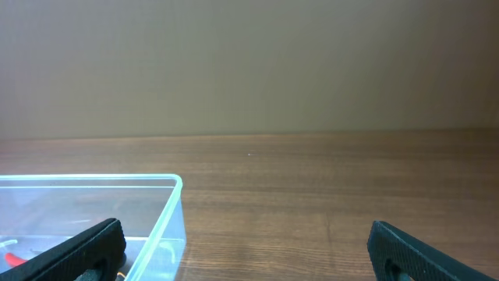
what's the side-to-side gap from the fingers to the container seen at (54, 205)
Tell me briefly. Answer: Roughly 26.1 centimeters to the left.
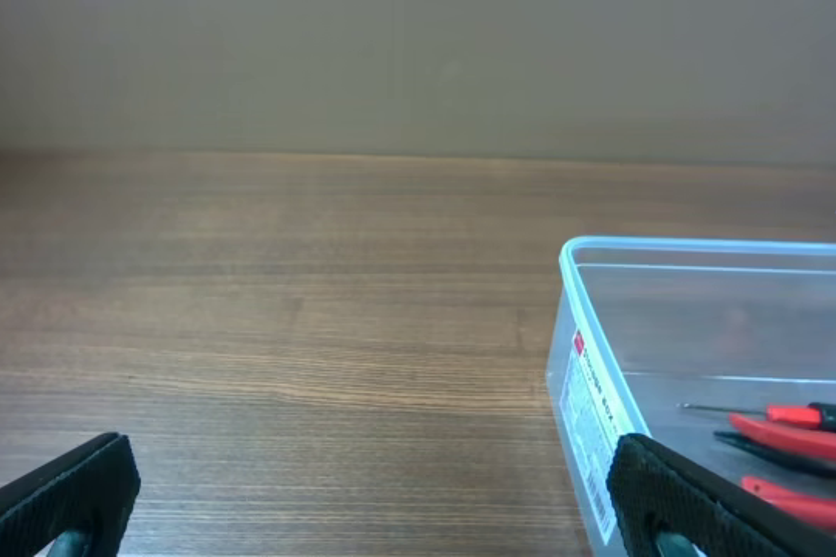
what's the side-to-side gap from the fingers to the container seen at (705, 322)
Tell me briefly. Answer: Roughly 19.8 centimeters to the right.
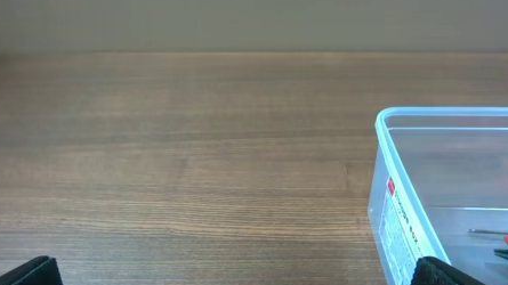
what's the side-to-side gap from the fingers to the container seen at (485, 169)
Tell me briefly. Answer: Roughly 20.0 centimeters to the right.
